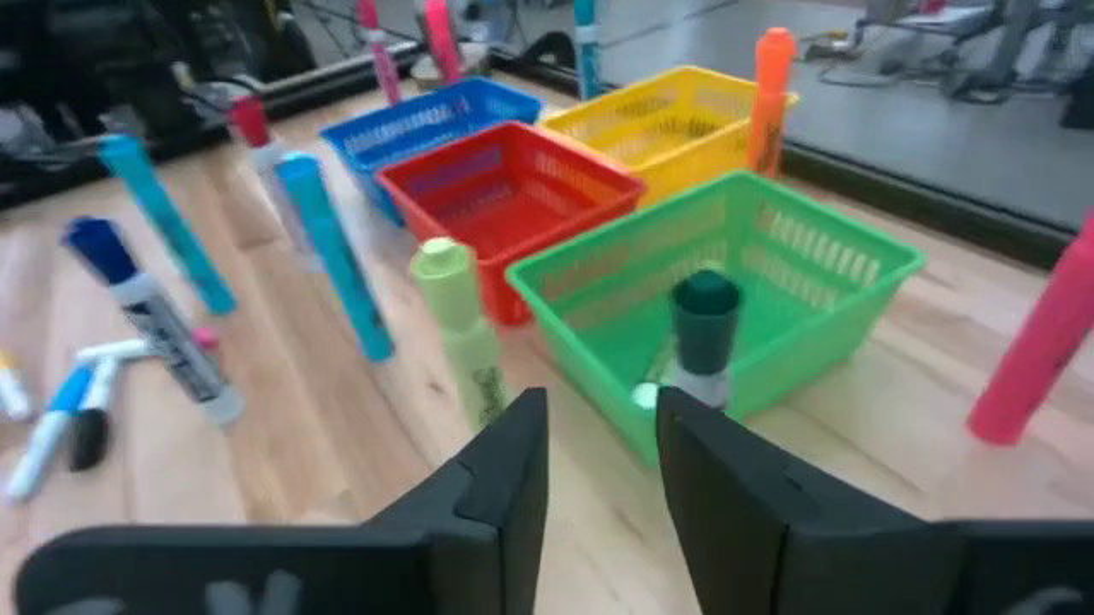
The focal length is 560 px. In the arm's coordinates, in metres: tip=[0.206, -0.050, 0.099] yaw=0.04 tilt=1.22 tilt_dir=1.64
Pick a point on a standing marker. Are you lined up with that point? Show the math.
Standing marker: pixel (701, 342)
Where the gripper would land if it went straight down: below the image
Error right in the image: about 0.027 m
Error up in the image: about 0.033 m
Image right, in the arm's axes = (cos(yaw), sin(yaw)) = (cos(0.04), sin(0.04)) = (0.999, 0.040)
Image up, in the arm's axes = (-sin(yaw), cos(yaw)) = (-0.040, 0.999)
Move = error right * image right + error up * image up = 0.027 * (0.999, 0.040) + 0.033 * (-0.040, 0.999) = (0.026, 0.034) m
Target = tip + move = (0.206, -0.050) + (0.026, 0.034) = (0.232, -0.016) m
Length of the move = sqrt(0.026^2 + 0.034^2) = 0.043 m
Lined up (within 0.02 m)? 0.043 >= 0.02, so no
